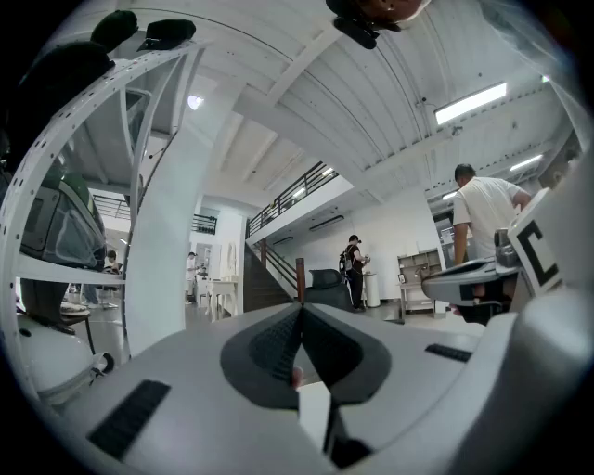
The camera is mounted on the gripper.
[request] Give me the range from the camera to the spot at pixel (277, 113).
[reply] The camera is 119.1 cm from the spot at pixel (277, 113).
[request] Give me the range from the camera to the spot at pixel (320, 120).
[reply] The camera is 146.5 cm from the spot at pixel (320, 120).
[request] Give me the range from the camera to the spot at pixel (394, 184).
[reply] The camera is 295.9 cm from the spot at pixel (394, 184).
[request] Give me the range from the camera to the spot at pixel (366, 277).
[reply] The camera is 302.2 cm from the spot at pixel (366, 277).
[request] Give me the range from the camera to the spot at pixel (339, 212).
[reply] The camera is 401.5 cm from the spot at pixel (339, 212).
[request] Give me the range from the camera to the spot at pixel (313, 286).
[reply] The camera is 104.1 cm from the spot at pixel (313, 286).
